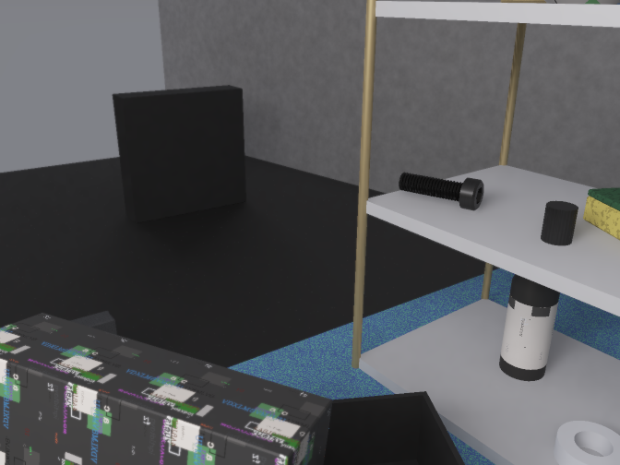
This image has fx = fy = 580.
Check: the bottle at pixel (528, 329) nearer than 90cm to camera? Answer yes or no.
Yes.
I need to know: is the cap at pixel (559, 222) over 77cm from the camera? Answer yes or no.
No.
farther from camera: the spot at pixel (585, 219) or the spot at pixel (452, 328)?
spot at pixel (452, 328)
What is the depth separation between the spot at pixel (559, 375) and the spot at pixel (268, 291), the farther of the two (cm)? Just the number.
196.6
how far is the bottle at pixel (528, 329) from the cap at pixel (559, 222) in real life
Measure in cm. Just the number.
16.7
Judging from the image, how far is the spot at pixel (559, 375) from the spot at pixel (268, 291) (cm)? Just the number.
202.3
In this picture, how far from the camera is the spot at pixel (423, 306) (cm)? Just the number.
80.9
